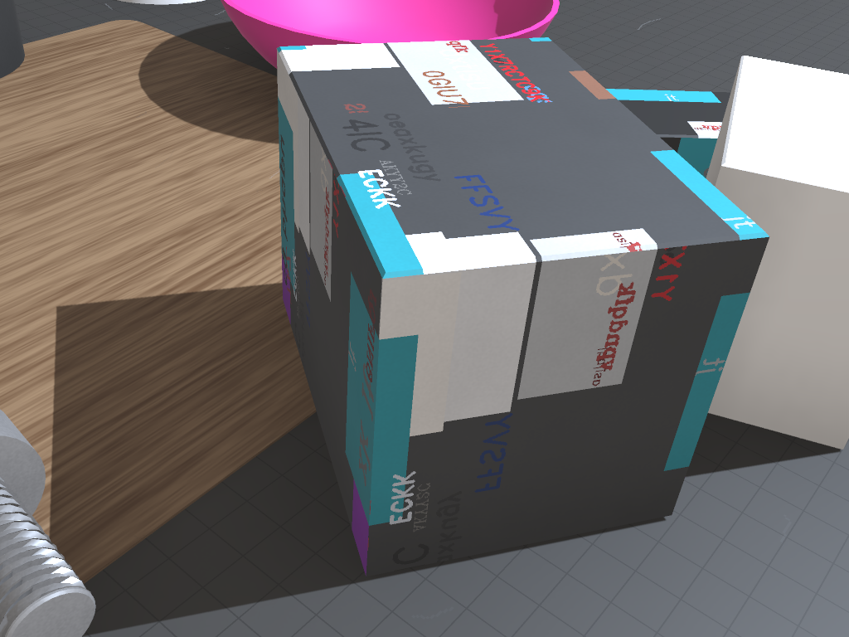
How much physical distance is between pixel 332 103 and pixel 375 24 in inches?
12.10

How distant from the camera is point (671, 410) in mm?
218

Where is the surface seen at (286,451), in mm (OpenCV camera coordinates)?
(-39, 38, 256)

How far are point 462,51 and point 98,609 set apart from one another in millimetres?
179

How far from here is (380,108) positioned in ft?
0.75

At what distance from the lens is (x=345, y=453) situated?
0.23 m

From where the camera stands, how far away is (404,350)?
18.2cm

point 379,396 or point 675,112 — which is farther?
point 675,112

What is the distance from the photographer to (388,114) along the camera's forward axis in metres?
0.23

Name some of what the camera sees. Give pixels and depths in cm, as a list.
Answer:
- box [802,255]: 24.4 cm

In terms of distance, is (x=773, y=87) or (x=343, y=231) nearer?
(x=343, y=231)

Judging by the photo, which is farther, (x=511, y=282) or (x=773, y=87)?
(x=773, y=87)

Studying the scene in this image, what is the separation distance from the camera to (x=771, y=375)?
267 mm

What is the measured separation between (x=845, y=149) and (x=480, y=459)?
5.39 inches

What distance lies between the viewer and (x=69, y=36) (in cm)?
49.5

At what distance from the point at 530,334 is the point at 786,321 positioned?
105mm

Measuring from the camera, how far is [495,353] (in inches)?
7.46

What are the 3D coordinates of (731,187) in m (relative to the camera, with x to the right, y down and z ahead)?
(0.082, -0.035, 0.240)
